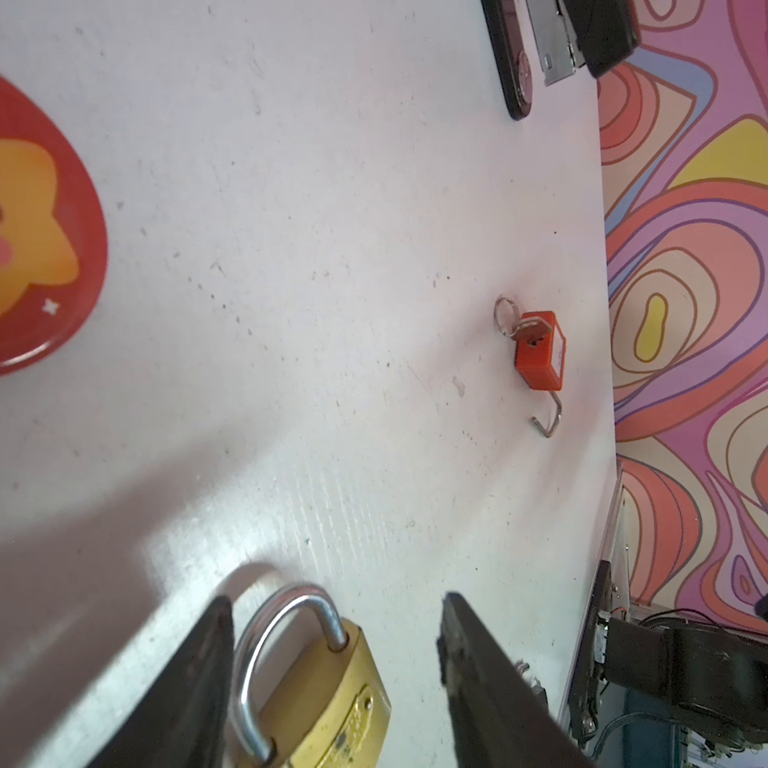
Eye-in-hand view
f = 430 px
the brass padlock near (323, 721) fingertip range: 47 mm
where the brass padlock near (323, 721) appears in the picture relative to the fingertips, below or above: below
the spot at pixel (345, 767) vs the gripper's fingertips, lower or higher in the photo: lower
